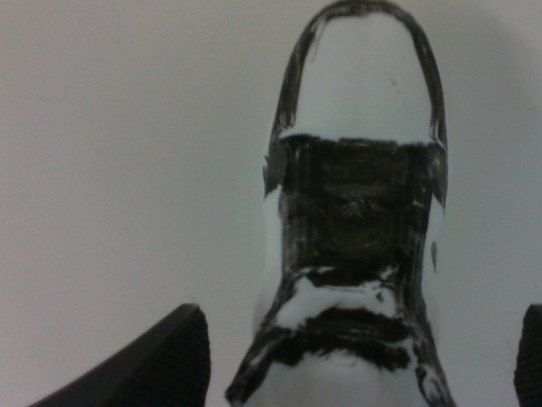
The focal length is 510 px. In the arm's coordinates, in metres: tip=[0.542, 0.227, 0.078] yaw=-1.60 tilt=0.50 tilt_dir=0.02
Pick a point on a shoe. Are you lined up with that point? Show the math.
Shoe: at (357, 215)
Spot straight below the gripper: (367, 338)
Gap right in the picture ≈ -0.002 m
Gap up in the picture ≈ 0.027 m
Picture right, in the arm's axes = (cos(yaw), sin(yaw)) = (cos(-1.60), sin(-1.60)) = (-0.029, -1.000)
Picture up, in the arm's axes = (-sin(yaw), cos(yaw)) = (1.000, -0.029)
Move = gap right × picture right + gap up × picture up = -0.002 × (-0.029, -1.000) + 0.027 × (1.000, -0.029) = (0.027, 0.001) m
Goal = tip + move = (0.542, 0.227) + (0.027, 0.001) = (0.569, 0.228) m
Length of the move = √(0.027² + 0.001²) = 0.027 m
Lined up (within 0.02 m)? 0.027 ≥ 0.02, so no
